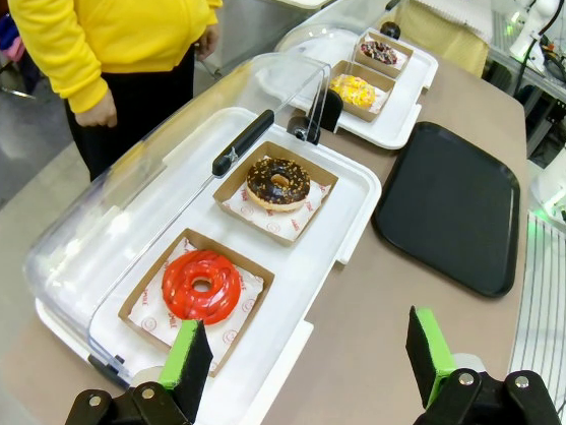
- Could you estimate how far the black tray near (452, 205) is from the camera?
- It's about 59.9 cm away.
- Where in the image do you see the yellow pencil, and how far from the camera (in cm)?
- I can't spot any yellow pencil.
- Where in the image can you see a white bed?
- I can't find the white bed in this picture.
